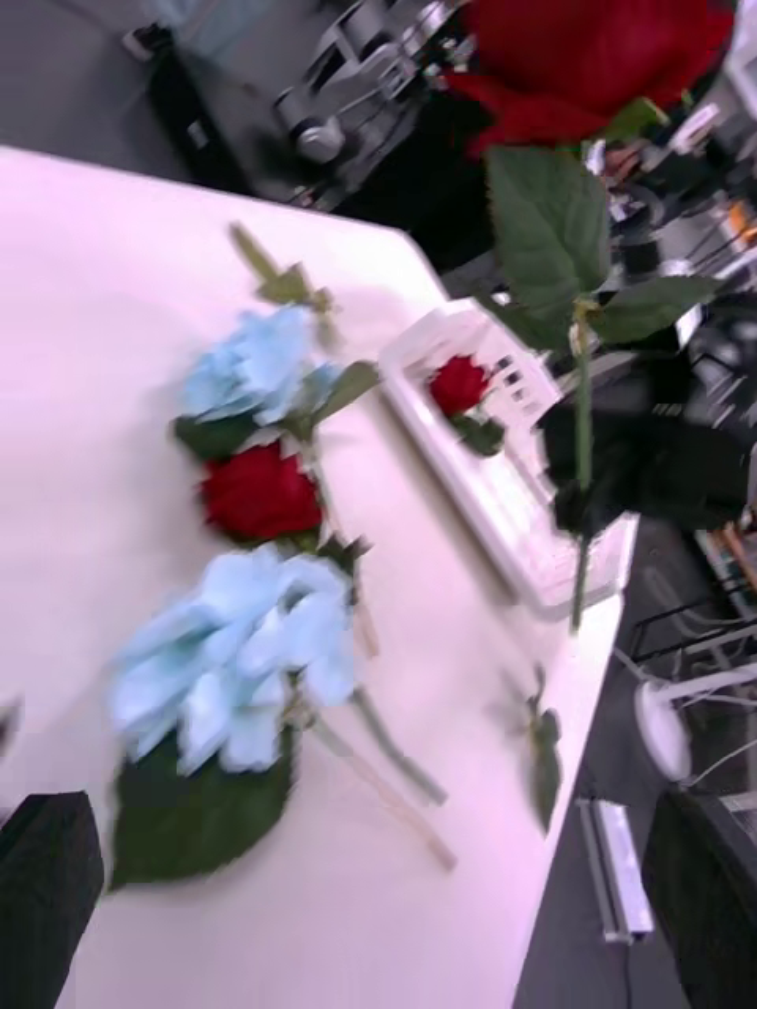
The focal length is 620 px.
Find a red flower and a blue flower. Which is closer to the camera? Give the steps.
Red flower: pixel (261, 492), depth ≈ 40.6 cm
Blue flower: pixel (224, 667), depth ≈ 28.2 cm
Depths: 28.2 < 40.6
Closer: blue flower
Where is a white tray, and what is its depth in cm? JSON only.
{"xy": [508, 502], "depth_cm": 82.0}
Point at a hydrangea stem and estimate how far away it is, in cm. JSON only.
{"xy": [437, 793], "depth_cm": 47.8}
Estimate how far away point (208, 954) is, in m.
0.30
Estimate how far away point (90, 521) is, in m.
0.36
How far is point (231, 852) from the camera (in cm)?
28.6
